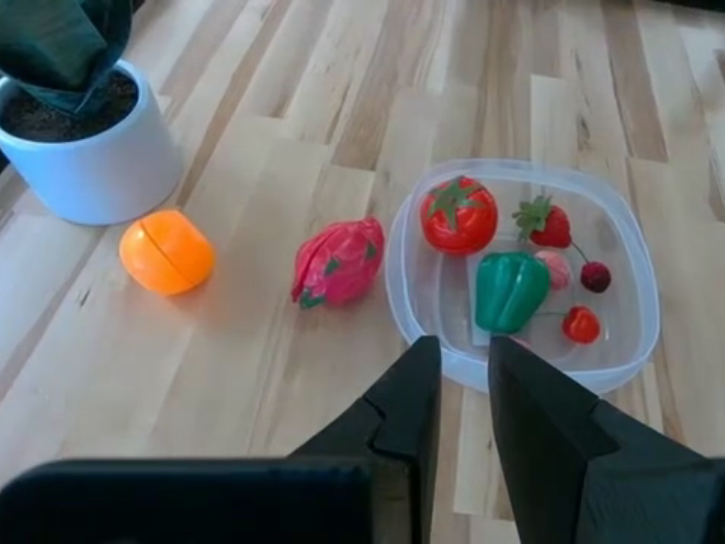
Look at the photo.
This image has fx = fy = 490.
Which direction, left or right, is a sideways-moving arm going if it passes over the pink fruit at column 342, row 256 before the green toy pepper at column 512, row 272? right
Is the tomato at column 459, row 210 the wrong answer to 'which is more to the left in this image, the tomato at column 459, row 210 or the pink fruit at column 342, row 256?' yes
Going left to right through the image, is the tomato at column 459, row 210 the first of the tomato at column 459, row 210 and the orange toy fruit at column 163, row 247 you would count? no
Should an alarm that triggers when the orange toy fruit at column 163, row 247 is left of the gripper in the camera view stay silent? no
